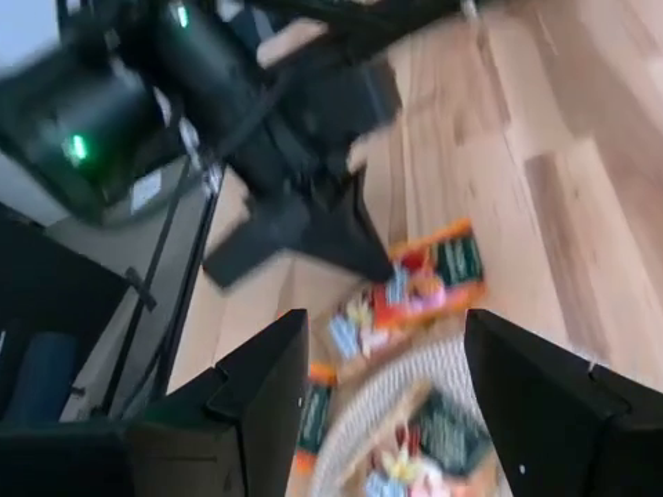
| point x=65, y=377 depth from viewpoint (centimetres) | 127 |
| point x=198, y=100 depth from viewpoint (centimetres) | 24 |
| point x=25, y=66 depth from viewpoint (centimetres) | 22 |
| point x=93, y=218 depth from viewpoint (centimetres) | 23 |
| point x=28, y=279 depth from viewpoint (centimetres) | 174 |
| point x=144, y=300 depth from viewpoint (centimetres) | 214 |
